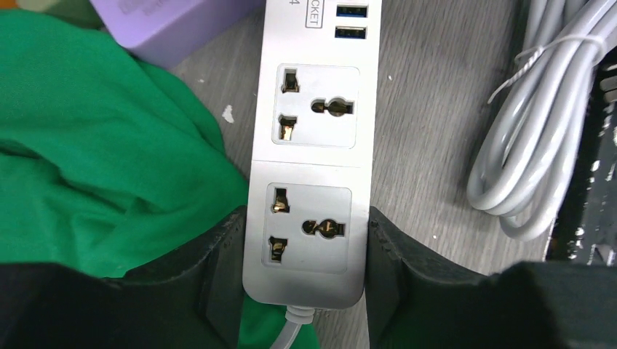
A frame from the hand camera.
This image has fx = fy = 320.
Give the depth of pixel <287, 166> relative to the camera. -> Depth: 12.4 cm.
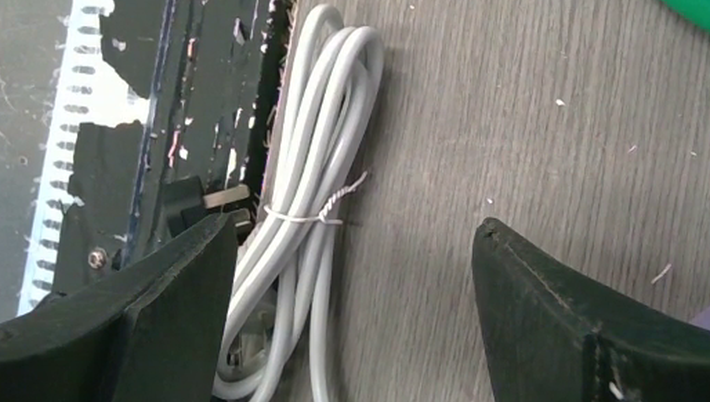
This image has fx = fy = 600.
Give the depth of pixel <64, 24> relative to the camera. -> Depth: 32.8 cm.
